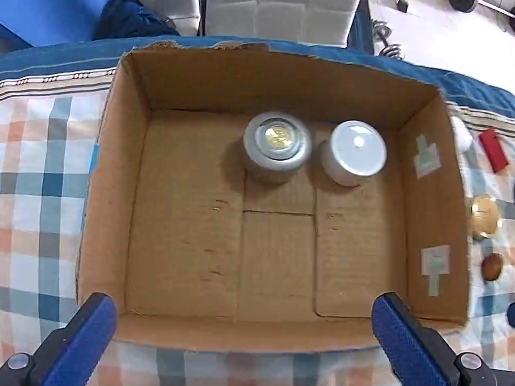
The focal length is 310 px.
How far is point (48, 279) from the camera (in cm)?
30.1
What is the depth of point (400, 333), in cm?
8.5
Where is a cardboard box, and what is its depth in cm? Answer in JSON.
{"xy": [205, 256], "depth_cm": 32.0}
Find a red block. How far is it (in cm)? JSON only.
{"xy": [490, 143], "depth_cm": 37.6}
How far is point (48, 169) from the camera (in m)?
0.330
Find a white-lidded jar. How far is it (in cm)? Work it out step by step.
Position in the image: (355, 153)
Edges: (333, 129), (371, 176)
Size in pixels = sqrt((371 - 333)^2 + (176 - 129)^2) = 60 px
True size ≈ 6.4 cm
Depth = focal length * true size / size in pixels = 310 * 6.4 / 60 = 33.1 cm
